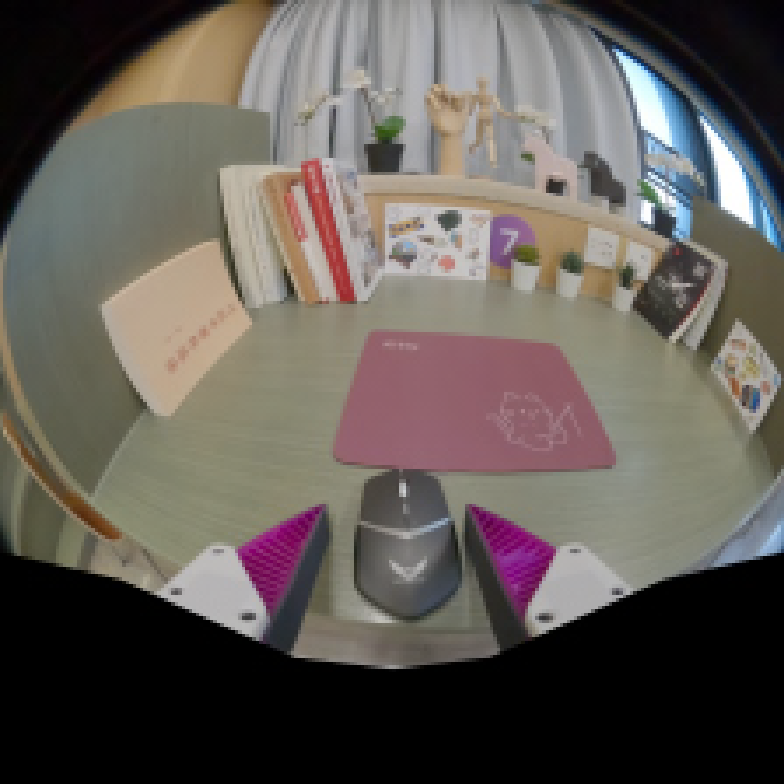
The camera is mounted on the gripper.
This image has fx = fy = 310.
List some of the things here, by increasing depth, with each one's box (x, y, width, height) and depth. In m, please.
- beige paper card: [102, 242, 150, 174]; 0.284 m
- dark pink mouse pad: [332, 332, 284, 140]; 0.299 m
- book: [301, 158, 56, 143]; 0.357 m
- book: [259, 172, 59, 132]; 0.363 m
- book: [284, 186, 52, 118]; 0.387 m
- book: [220, 164, 42, 144]; 0.417 m
- book: [322, 158, 63, 143]; 0.422 m
- pink horse figurine: [522, 133, 56, 67]; 0.482 m
- small potted plant: [612, 262, 25, 50]; 0.495 m
- small potted plant: [556, 252, 28, 46]; 0.513 m
- small potted plant: [511, 245, 31, 45]; 0.533 m
- book: [385, 203, 109, 77]; 0.560 m

